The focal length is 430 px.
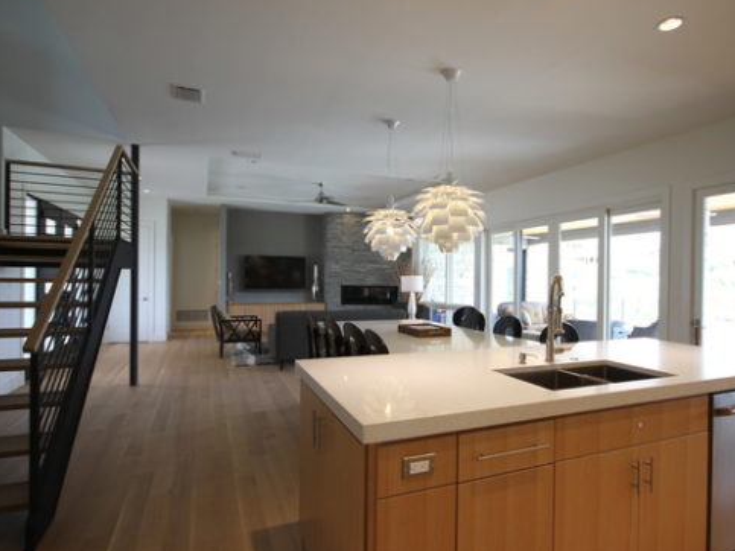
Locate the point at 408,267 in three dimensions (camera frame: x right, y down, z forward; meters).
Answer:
(0.96, -0.19, 9.74)

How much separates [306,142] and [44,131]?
9.19ft

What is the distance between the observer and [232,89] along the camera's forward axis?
345 centimetres

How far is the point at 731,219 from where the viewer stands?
3703 mm

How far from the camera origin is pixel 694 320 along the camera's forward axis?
3890mm

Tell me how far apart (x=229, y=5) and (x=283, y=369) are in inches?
188

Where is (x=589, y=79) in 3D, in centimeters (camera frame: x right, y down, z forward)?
(161, -141, 301)

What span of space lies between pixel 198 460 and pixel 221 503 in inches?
27.7

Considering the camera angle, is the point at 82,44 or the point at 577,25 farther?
the point at 82,44

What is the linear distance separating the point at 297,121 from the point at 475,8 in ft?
7.24

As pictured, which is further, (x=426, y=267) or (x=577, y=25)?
(x=426, y=267)

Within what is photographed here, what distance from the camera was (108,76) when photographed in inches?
130

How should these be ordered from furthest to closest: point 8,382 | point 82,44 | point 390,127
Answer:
point 8,382, point 390,127, point 82,44

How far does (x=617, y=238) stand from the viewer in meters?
4.90

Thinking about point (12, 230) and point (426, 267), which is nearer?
point (12, 230)

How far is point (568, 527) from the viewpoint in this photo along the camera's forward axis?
1.47 m

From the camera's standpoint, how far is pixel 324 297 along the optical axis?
10.1 meters

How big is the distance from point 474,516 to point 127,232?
507cm

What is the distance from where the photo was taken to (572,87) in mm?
3139

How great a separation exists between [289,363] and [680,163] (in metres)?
5.45

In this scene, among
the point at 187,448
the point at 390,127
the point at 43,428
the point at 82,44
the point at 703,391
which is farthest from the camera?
the point at 390,127

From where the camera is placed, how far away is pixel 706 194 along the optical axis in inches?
151

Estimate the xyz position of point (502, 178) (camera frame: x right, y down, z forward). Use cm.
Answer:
(199, -141, 617)
